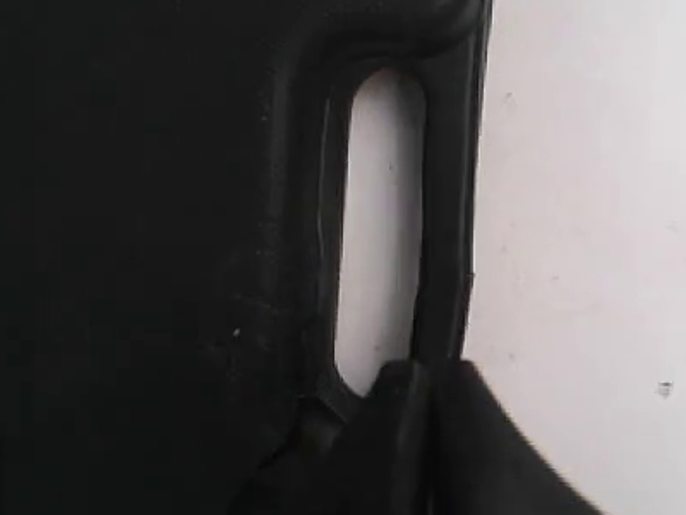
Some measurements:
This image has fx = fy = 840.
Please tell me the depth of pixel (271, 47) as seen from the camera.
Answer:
204 millimetres.
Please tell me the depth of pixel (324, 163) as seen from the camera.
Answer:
213 millimetres.
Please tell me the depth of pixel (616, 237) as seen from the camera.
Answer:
246 millimetres.
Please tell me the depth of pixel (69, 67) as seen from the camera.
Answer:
214 millimetres.
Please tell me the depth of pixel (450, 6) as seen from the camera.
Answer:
196 millimetres.
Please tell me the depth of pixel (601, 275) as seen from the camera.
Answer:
248 millimetres.
